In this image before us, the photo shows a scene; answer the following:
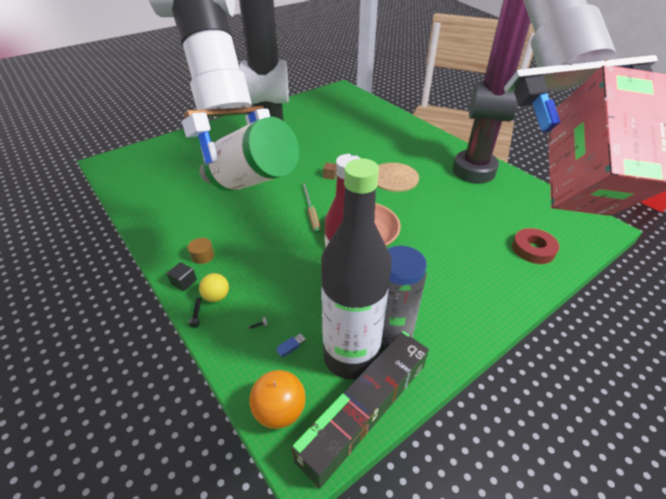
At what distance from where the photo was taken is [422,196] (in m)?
0.843

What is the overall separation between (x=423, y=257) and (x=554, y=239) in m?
0.345

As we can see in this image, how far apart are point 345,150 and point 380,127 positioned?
0.146 metres

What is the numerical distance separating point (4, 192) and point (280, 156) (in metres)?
2.476

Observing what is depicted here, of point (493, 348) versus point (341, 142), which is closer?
point (493, 348)

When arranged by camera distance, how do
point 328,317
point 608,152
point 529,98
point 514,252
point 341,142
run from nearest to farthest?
1. point 608,152
2. point 529,98
3. point 328,317
4. point 514,252
5. point 341,142

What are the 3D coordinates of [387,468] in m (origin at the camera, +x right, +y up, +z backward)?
(0.163, -0.655, -1.253)

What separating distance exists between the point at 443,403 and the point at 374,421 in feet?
0.349

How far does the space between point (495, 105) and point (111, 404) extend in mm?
1441

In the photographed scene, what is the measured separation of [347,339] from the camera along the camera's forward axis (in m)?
0.490

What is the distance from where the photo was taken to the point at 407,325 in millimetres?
550

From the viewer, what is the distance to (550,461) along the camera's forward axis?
1.268 m

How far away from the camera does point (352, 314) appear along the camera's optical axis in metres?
0.456

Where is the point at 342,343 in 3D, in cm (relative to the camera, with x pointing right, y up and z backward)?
(1.1, -11.1, -49.7)

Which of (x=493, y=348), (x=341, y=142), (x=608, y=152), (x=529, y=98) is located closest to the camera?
(x=608, y=152)

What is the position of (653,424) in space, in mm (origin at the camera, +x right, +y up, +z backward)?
(1031, -564, -1351)

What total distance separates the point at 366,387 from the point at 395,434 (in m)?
0.067

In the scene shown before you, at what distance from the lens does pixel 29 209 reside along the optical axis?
2.150 metres

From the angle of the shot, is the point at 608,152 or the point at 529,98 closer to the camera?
the point at 608,152

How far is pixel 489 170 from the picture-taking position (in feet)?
2.801

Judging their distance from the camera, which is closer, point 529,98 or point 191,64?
point 529,98

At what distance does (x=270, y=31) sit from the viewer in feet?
2.486

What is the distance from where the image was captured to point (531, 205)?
2.698ft
